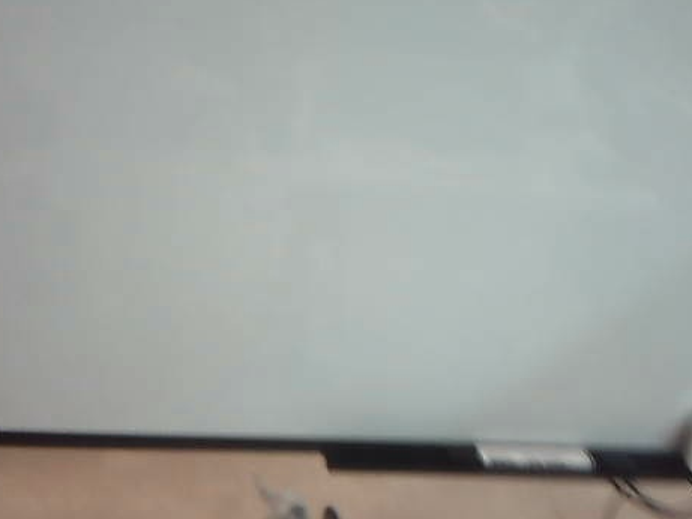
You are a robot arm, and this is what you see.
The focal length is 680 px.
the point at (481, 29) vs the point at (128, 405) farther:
the point at (128, 405)
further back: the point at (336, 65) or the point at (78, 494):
the point at (78, 494)
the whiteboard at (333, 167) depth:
0.50 metres
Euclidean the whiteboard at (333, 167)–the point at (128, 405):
0.27 metres
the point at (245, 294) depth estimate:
0.54 metres
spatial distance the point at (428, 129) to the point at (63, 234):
0.28 metres
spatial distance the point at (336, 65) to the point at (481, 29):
0.10 metres
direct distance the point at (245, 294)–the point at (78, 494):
1.07 metres
